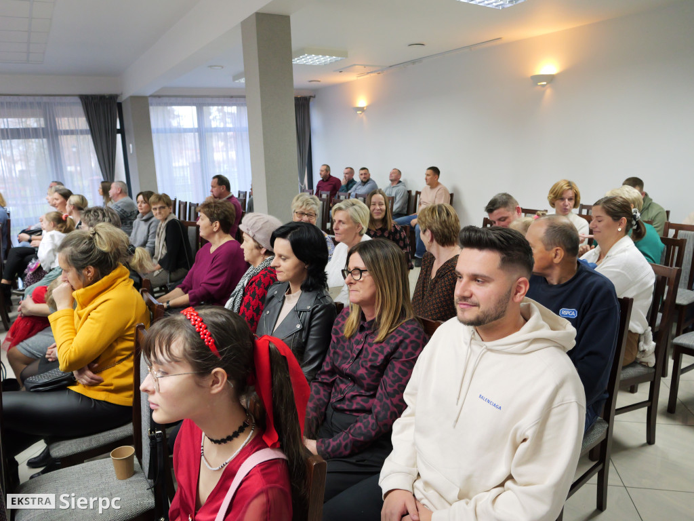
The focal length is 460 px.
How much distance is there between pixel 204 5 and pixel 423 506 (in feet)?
16.2

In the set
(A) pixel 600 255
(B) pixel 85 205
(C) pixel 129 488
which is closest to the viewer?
(C) pixel 129 488

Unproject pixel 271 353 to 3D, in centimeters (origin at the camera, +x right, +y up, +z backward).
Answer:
(-17, -21, -102)

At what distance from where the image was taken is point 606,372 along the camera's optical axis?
1609 millimetres

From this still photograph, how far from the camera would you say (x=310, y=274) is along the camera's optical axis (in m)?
1.99

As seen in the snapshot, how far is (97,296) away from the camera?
185 cm

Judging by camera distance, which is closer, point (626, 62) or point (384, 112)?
point (626, 62)

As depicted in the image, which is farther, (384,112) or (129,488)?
(384,112)

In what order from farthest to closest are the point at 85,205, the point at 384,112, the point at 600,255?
the point at 384,112 > the point at 85,205 > the point at 600,255

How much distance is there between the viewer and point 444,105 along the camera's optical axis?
24.6ft

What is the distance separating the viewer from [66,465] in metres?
1.65

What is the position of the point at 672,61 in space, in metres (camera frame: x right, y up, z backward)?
(3.36, 2.05, -4.72)

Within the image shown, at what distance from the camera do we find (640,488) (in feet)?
6.50

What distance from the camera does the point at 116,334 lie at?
1.79m

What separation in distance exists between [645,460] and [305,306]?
5.83 ft

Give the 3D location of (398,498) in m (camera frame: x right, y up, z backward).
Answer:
(0.14, -0.65, -1.26)

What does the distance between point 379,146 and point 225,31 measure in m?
5.29

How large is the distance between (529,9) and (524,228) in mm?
3260

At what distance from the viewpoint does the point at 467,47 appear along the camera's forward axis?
665 cm

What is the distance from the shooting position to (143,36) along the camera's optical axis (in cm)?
585

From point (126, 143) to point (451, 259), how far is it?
28.7 ft

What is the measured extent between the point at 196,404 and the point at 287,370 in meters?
0.21

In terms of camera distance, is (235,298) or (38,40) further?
(38,40)
